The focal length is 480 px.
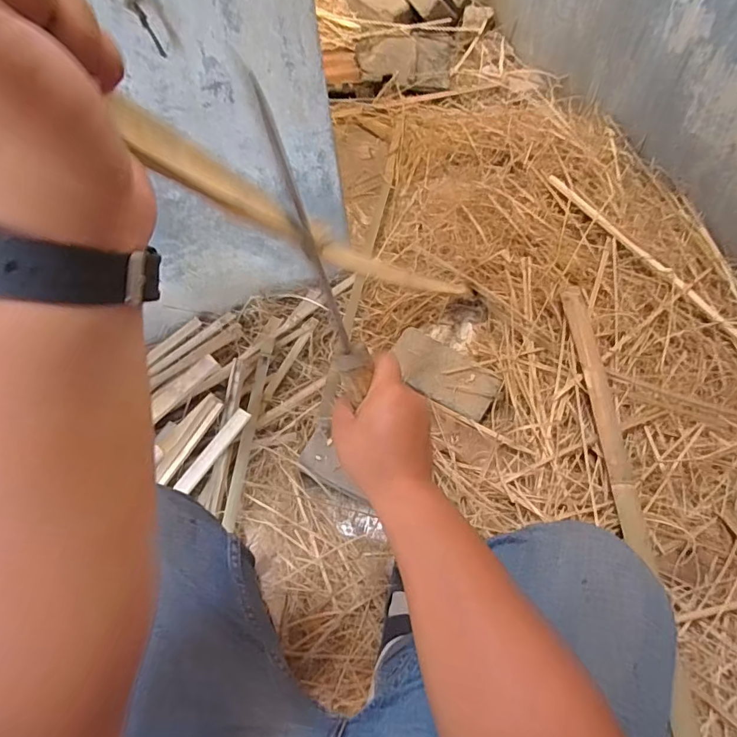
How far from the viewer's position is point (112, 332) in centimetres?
19.6

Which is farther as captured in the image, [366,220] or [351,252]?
[366,220]

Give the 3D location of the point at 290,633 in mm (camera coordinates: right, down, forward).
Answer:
(-117, 405, 706)

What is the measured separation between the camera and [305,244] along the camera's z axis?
0.377 m

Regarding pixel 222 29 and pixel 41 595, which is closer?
pixel 41 595

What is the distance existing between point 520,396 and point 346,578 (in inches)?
16.43

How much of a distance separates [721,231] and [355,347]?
884mm

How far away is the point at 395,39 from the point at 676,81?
75.5cm

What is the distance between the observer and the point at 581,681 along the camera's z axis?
0.847ft

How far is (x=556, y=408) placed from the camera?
2.553 feet

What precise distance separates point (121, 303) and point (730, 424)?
0.917 meters

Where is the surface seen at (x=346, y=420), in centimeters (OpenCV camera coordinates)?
(-1.8, 4.6, 40.4)

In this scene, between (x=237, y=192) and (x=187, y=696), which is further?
(x=187, y=696)

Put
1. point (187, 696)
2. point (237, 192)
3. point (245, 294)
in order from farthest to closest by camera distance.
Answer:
point (245, 294)
point (187, 696)
point (237, 192)

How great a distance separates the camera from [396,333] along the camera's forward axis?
0.910m

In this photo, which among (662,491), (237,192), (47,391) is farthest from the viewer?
(662,491)

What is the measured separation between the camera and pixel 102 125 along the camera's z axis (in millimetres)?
162

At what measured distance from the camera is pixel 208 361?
84.9 cm

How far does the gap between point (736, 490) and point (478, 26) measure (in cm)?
128.7

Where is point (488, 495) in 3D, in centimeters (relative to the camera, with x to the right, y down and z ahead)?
(19.8, 21.0, 75.6)

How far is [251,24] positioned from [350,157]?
66.3 centimetres

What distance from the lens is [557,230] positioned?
0.930m

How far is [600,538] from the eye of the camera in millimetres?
369
